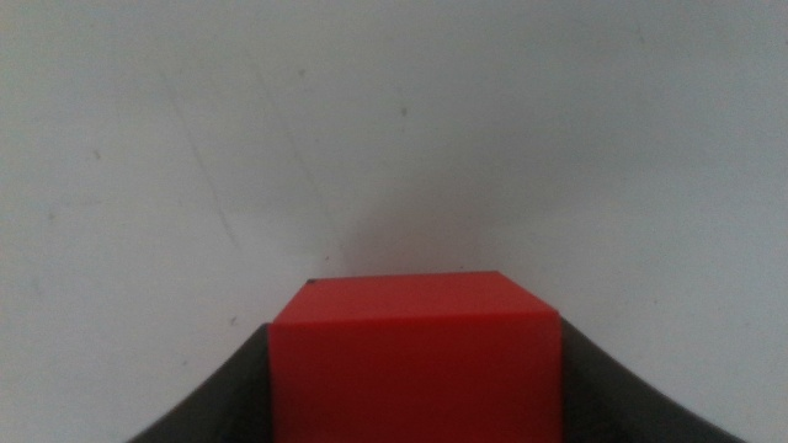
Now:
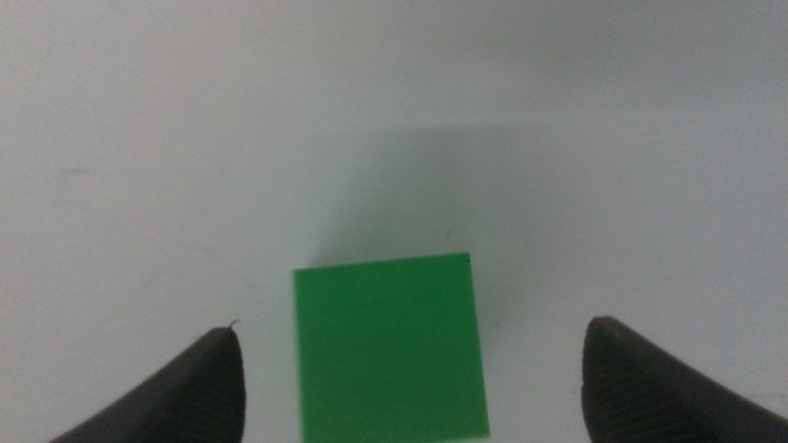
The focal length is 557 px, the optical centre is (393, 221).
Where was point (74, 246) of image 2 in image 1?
out of view
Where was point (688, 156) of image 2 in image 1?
out of view
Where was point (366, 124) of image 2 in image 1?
out of view
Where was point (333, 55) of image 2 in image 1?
out of view
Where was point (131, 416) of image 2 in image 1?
on the gripper
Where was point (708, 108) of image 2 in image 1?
out of view
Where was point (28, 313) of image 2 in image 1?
out of view
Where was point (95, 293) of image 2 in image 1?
out of view
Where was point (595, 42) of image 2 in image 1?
out of view
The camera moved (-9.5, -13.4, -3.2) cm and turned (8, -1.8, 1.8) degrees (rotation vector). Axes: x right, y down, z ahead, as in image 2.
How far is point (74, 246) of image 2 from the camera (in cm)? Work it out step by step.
Same point in image 1: out of view, so can't triangulate
Depth ≈ 19.4 cm
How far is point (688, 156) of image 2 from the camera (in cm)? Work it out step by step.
Same point in image 1: out of view, so can't triangulate
Depth ≈ 22.1 cm
